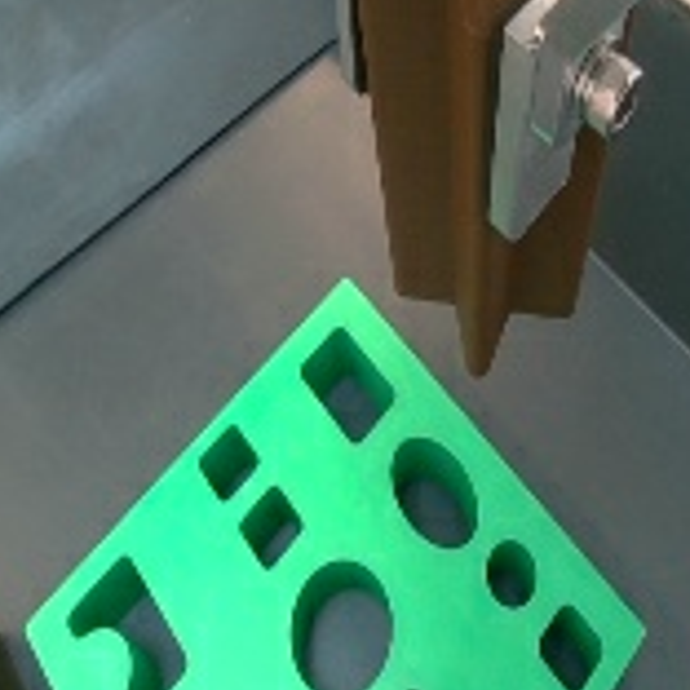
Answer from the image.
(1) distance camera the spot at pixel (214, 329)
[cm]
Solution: 49.9 centimeters
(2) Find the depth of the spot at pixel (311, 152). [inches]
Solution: 21.6 inches
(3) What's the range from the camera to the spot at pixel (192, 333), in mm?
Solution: 499 millimeters
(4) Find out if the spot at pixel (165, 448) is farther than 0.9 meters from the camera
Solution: No
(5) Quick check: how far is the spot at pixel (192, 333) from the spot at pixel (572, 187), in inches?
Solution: 15.0 inches
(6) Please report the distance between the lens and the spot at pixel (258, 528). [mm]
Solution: 412 millimeters
